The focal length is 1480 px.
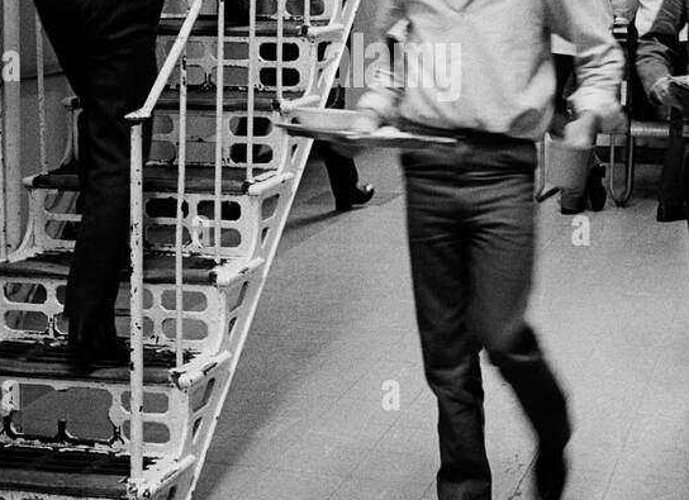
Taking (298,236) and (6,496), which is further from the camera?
(298,236)

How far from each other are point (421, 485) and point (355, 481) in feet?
0.68

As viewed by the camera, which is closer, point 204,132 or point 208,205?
point 208,205

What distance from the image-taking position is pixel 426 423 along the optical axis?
523 cm

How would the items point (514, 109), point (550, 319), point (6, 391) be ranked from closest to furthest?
point (514, 109) → point (6, 391) → point (550, 319)

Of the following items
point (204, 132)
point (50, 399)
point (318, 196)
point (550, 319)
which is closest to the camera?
point (50, 399)

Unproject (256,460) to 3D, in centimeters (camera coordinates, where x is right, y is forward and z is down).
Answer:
(-28, 487, 68)

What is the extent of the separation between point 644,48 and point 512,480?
4.92ft

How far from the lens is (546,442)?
412cm

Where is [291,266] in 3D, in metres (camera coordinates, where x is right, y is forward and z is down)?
(-0.27, 7.64, 0.08)

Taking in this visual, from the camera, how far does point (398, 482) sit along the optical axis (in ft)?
15.3

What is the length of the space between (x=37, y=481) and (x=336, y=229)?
4.53m

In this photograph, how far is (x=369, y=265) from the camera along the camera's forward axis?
25.2ft

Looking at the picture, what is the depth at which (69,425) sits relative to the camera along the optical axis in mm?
5223

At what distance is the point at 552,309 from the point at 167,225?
2405 mm

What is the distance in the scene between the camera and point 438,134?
387 cm

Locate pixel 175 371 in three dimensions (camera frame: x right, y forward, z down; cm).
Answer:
(-48, 431, 35)

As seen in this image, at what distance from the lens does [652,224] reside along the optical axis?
8698mm

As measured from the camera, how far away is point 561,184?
4.38 m

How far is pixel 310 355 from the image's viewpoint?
19.8 feet

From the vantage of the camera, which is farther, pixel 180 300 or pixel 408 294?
pixel 408 294

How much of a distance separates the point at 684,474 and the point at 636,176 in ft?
18.5

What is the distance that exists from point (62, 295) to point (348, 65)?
7600 millimetres
